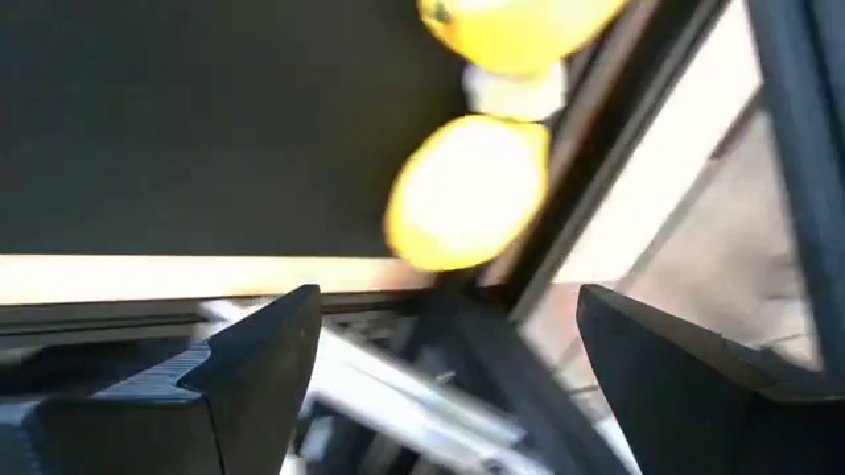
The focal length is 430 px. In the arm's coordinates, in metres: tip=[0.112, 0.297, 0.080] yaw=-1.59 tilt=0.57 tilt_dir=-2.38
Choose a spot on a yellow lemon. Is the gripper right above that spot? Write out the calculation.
Yellow lemon: pixel (468, 191)
Going straight down, the gripper lands at: (354, 145)
Offset right in the picture ≈ 0.032 m
Offset up in the picture ≈ -0.009 m
Picture right, in the arm's axes = (cos(yaw), sin(yaw)) = (cos(-1.59), sin(-1.59)) = (-0.019, -1.000)
Picture up, in the arm's axes = (-sin(yaw), cos(yaw)) = (1.000, -0.019)
Move = offset right · picture right + offset up · picture up = 0.032 · (-0.019, -1.000) + (-0.009) · (1.000, -0.019) = (-0.010, -0.032) m
Goal = tip + move = (0.112, 0.297) + (-0.010, -0.032) = (0.102, 0.265) m
Distance to move = √((-0.010)² + (-0.032)²) = 0.034 m
Lined up (within 0.02 m)? 0.034 ≥ 0.02, so no
